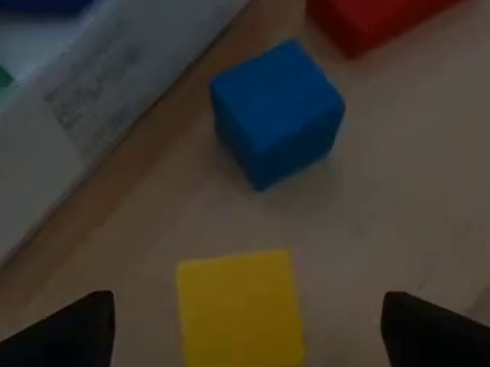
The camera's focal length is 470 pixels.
Quick one: lateral offset from the jaws to the red bar?
Right by 48 mm.

How far away along the pointing direction is the red bar from the gripper fingertips?
83 mm.

Relative to the gripper's current aim, how far over and up or down is the small blue cube located at (277, 112)?
Right by 8 mm, up by 43 mm.

How big is the sideways gap from the hand to the small yellow cube located at (239, 312), and which way?
Left by 3 mm.

image from the wrist: is it up or down to get on the red bar
Up.

How much reach is still needed along the approach axis to get level with the small blue cube located at (277, 112)?
43 mm.

In the direction the gripper is pointing, how far off is the small yellow cube located at (239, 312)?
7 mm.

